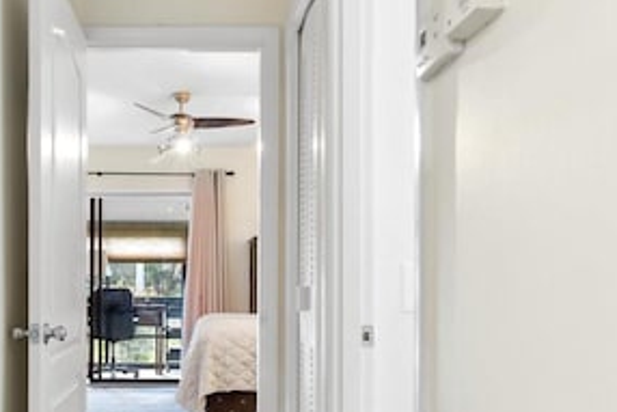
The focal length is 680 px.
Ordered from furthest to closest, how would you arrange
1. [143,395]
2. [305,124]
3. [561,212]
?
[143,395]
[305,124]
[561,212]

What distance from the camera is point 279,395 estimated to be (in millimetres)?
2750

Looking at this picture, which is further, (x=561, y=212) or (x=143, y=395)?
(x=143, y=395)

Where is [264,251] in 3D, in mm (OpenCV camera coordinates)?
(-192, 191, 2825)

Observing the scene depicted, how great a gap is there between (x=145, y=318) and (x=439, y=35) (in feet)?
21.8

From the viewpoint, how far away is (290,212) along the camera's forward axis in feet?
9.01

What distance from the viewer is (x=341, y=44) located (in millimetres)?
1996

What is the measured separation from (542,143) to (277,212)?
1.95 meters

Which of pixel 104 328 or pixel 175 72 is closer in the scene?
pixel 175 72

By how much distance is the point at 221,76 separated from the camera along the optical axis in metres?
4.83

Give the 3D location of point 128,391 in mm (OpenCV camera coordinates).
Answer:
(-1765, 1823, 6346)

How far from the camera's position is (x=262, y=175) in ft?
9.41

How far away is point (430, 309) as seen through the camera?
1243mm

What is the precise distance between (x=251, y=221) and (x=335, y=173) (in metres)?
5.30

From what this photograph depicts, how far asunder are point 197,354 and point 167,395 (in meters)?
1.97

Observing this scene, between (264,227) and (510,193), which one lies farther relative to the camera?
(264,227)

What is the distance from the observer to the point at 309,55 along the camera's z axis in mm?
2501

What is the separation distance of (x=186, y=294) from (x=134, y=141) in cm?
170

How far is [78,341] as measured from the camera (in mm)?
2339

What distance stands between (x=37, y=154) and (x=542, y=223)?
1.42m

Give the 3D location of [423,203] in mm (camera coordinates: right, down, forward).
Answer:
(196, 1, 1285)

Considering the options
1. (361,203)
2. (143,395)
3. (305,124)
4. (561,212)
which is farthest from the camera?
(143,395)

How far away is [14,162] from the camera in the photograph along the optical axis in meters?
2.05
